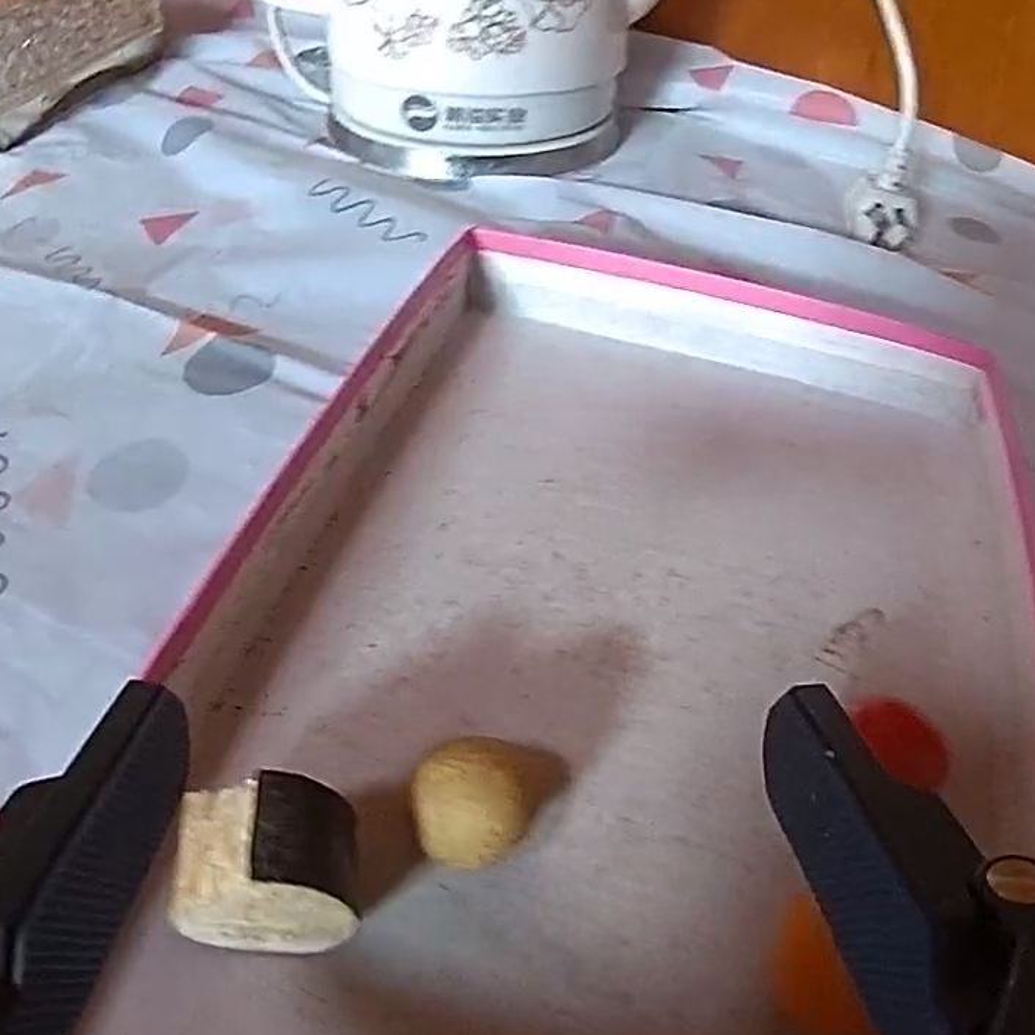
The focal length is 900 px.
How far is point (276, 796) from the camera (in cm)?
14.5
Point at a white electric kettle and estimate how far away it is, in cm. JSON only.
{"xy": [474, 3], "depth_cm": 35.7}
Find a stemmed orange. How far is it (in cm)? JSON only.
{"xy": [818, 981], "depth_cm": 13.2}
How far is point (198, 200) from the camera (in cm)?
39.0
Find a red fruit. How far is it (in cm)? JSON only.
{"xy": [906, 736], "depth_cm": 16.9}
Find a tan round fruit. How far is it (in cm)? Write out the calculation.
Location: (469, 798)
Endpoints: (412, 813), (525, 793)
Span in the image = √((525 − 412)² + (813 − 793)²) = 115 px
True span ≈ 2.1 cm
Distance = focal length × true span / span in the image = 900 × 2.1 / 115 = 16.4 cm
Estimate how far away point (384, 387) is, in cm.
26.2
